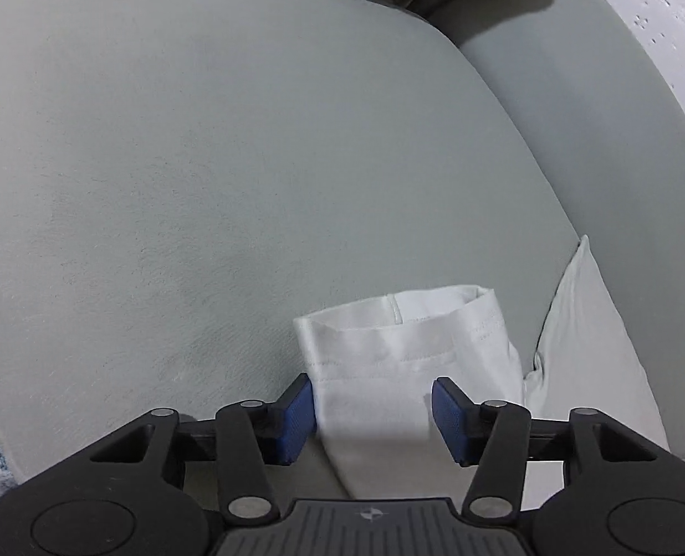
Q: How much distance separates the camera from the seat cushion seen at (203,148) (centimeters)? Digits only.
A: 19.4
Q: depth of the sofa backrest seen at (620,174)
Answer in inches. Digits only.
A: 18.0
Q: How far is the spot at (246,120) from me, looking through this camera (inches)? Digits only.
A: 8.7
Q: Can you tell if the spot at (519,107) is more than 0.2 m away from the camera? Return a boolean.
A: true
